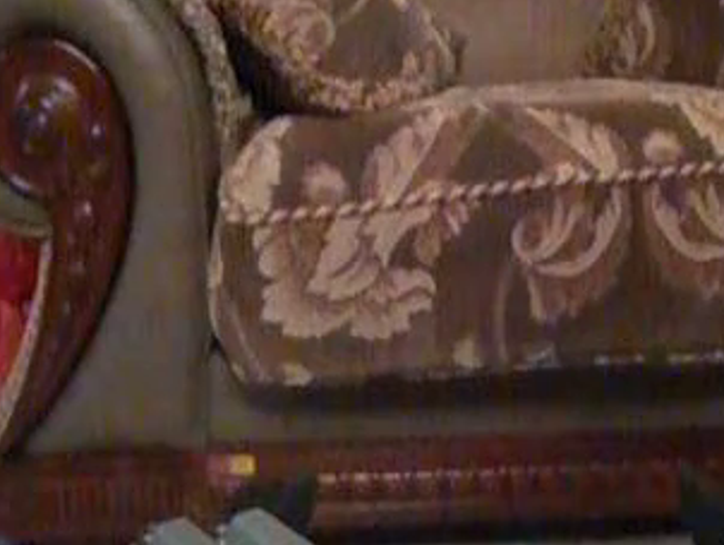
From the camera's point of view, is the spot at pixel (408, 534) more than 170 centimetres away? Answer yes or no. No.
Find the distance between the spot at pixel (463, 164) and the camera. 86 centimetres.
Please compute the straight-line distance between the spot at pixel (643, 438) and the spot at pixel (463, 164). 38 centimetres.
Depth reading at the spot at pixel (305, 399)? 98 centimetres.
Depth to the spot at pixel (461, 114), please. 90 centimetres.
